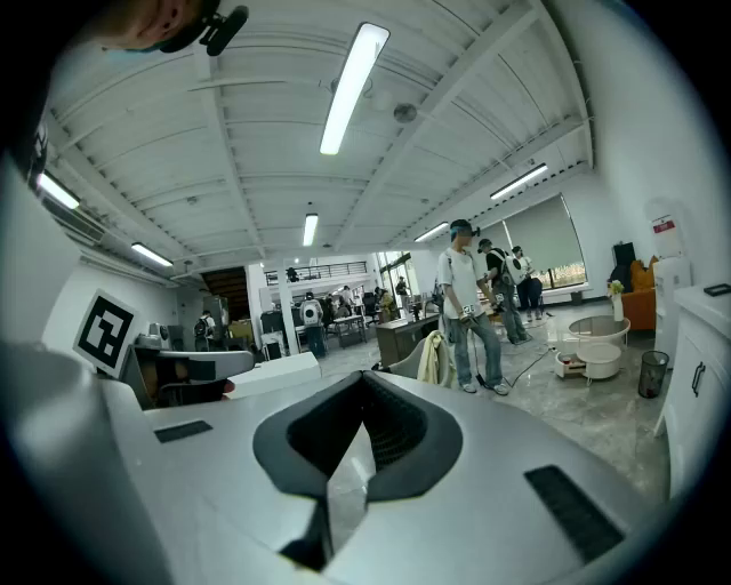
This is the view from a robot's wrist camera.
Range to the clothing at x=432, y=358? About 90 cm
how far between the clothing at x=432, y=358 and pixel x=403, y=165 About 248 cm
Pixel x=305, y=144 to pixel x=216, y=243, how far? About 294 cm
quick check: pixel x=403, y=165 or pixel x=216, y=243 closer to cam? Pixel x=403, y=165
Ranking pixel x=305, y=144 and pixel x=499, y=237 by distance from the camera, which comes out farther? Pixel x=499, y=237
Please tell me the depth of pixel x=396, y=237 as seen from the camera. About 481 cm
